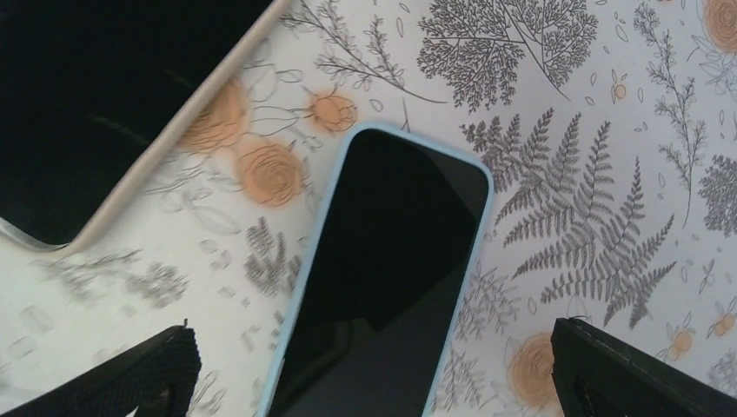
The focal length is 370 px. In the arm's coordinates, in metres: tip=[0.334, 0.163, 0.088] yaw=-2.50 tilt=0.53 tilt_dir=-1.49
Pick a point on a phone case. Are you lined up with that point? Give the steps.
Phone case: at (275, 369)
Going straight down, the gripper lands at: (333, 290)
Error right in the image ≈ -0.024 m
Error up in the image ≈ -0.034 m
Image right, in the arm's axes = (cos(yaw), sin(yaw)) = (cos(-2.50), sin(-2.50)) = (-0.801, -0.598)
Image up, in the arm's axes = (-sin(yaw), cos(yaw)) = (0.598, -0.801)
Move = error right * image right + error up * image up = -0.024 * (-0.801, -0.598) + (-0.034) * (0.598, -0.801) = (-0.001, 0.042) m
Target = tip + move = (0.334, 0.163) + (-0.001, 0.042) = (0.333, 0.205) m
Length of the move = sqrt((-0.001)^2 + 0.042^2) = 0.042 m
Lined up (within 0.02 m)? 0.042 >= 0.02, so no
